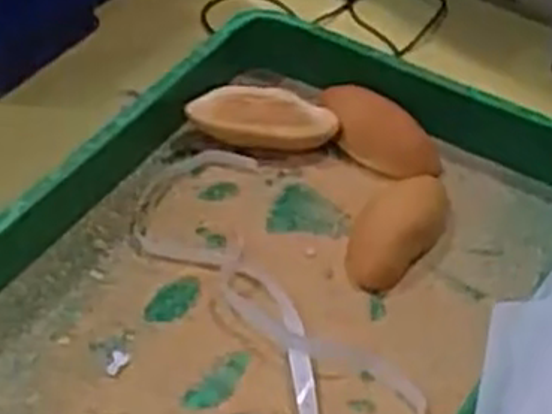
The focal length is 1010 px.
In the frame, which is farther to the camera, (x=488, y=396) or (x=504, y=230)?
(x=504, y=230)

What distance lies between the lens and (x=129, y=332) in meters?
0.859

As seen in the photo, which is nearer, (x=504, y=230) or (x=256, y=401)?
(x=256, y=401)

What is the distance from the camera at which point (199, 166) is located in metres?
1.019

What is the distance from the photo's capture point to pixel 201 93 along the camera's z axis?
1.028 m

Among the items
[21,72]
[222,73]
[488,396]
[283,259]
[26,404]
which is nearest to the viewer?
[488,396]

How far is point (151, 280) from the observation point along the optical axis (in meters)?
0.910

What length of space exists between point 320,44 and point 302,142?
11.2cm

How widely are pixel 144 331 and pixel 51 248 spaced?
11.9 cm

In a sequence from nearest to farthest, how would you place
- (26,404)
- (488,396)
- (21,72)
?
(488,396)
(26,404)
(21,72)

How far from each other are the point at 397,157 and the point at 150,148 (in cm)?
25.5

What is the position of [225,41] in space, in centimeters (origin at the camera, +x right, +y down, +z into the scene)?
(-5.3, -17.1, 103.3)

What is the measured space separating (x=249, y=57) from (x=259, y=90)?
55mm

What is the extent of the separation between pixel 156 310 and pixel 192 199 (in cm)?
14.8

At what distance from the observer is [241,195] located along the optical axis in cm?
99.7

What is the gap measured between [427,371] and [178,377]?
0.207 meters

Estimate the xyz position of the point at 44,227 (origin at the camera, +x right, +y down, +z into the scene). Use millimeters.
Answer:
(-214, 19, 935)

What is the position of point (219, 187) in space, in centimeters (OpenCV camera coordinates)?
(-5.7, -2.0, 100.4)

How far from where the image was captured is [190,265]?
3.022ft

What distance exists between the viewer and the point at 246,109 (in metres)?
1.029

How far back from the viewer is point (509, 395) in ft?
1.776

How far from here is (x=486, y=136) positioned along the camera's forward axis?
3.476 feet

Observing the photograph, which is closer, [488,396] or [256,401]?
[488,396]
